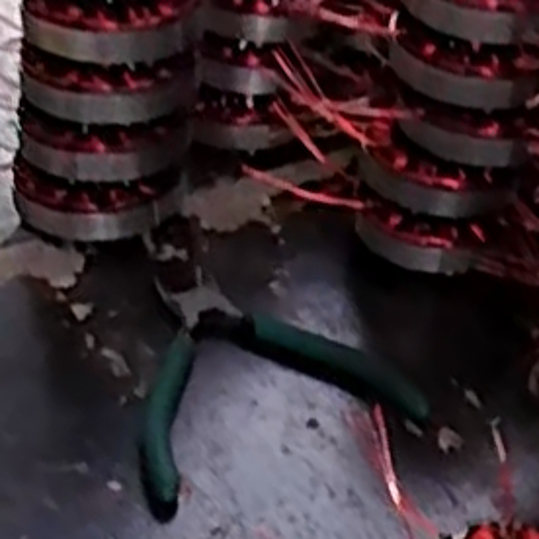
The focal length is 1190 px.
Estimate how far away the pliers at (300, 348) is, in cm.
57.8
